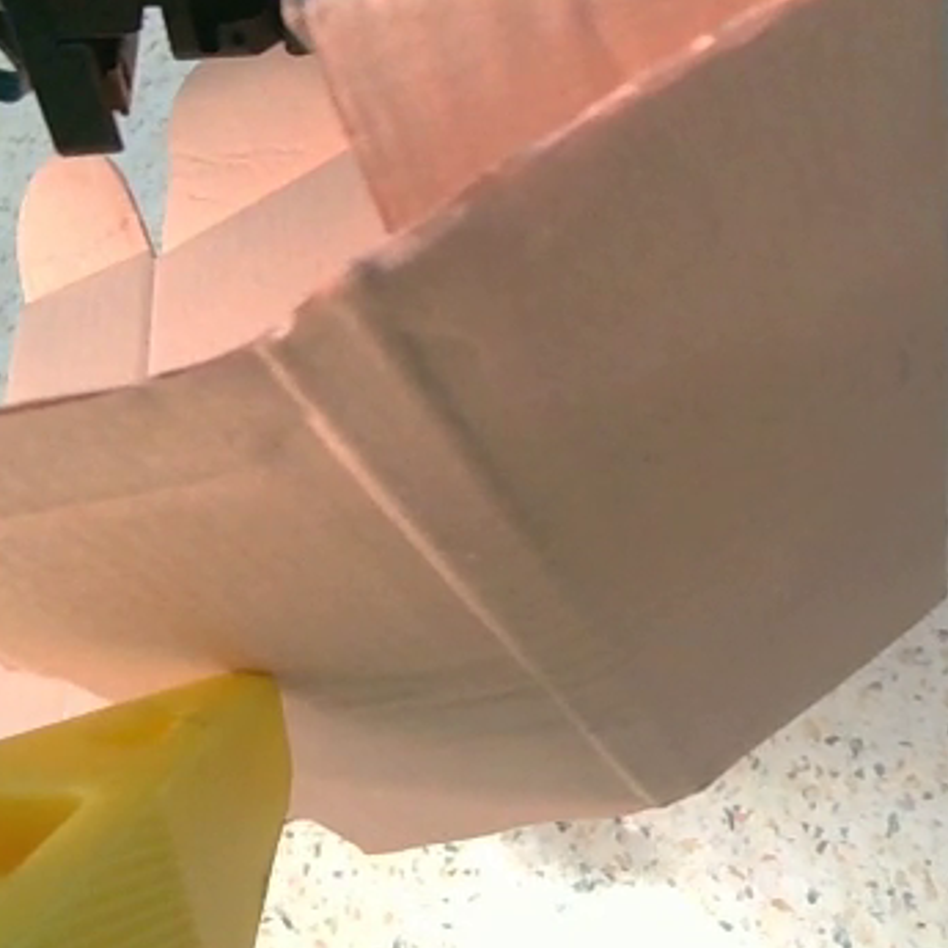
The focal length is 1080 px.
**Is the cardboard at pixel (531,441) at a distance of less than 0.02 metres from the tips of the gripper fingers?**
nope

